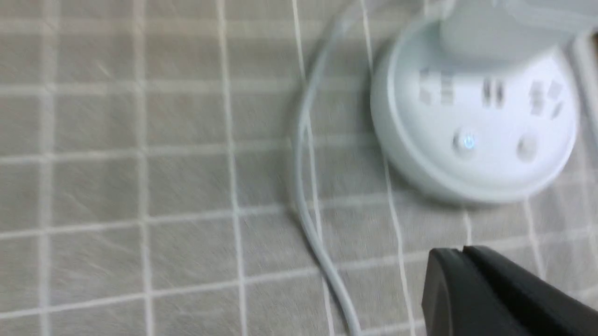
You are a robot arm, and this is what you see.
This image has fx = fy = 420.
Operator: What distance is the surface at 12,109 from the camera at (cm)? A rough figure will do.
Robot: Approx. 23cm
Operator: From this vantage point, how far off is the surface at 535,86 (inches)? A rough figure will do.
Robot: Approx. 11in
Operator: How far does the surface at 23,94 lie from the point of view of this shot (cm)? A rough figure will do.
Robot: Approx. 24cm
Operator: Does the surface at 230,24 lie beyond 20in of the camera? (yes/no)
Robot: No
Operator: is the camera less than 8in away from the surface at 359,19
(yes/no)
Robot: No
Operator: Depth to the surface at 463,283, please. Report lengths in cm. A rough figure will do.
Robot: Approx. 10cm
